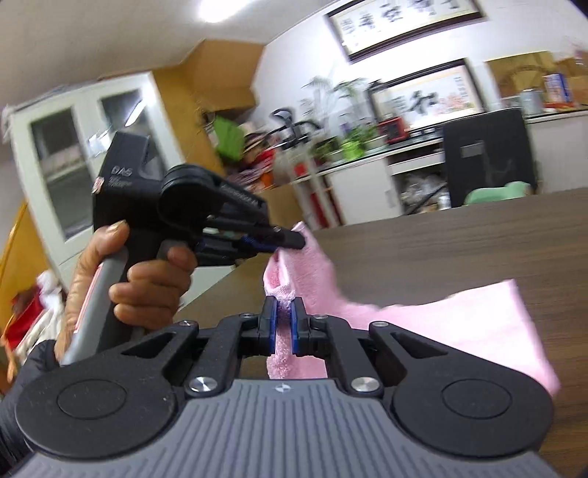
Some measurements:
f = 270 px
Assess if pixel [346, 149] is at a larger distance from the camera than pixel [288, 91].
no
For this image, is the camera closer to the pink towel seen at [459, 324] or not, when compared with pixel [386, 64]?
yes
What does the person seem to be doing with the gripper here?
They seem to be using a hand-held gripper to pick up or fold a piece of cloth on a table.
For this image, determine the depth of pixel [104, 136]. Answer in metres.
The depth is 1.06 metres.
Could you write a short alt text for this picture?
A hand-held black gripper pinches a pale pink cloth above a dark wooden table in a cluttered room.
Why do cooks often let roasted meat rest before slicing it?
To help it keep its juices.
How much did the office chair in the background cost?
I can't tell from the photo.
